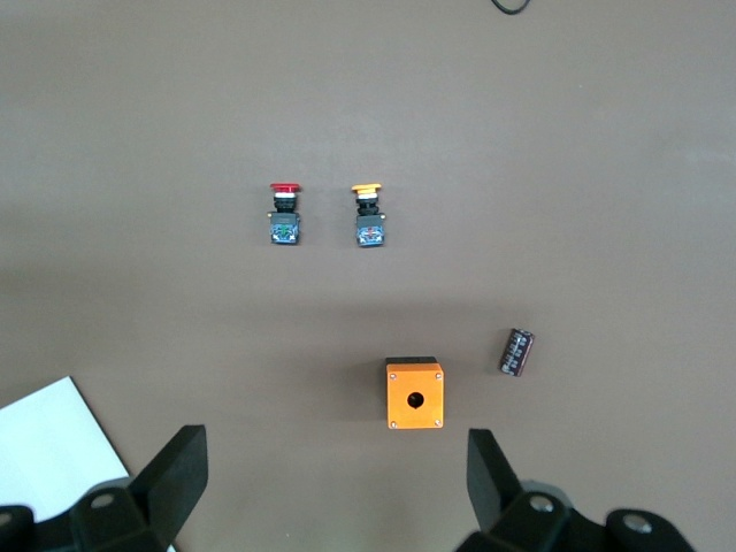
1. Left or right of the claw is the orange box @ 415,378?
Right.
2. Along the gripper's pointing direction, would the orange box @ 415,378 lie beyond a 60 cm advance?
No.
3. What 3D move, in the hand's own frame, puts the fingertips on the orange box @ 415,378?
7.2 cm right; 11.8 cm down; 39.9 cm forward.
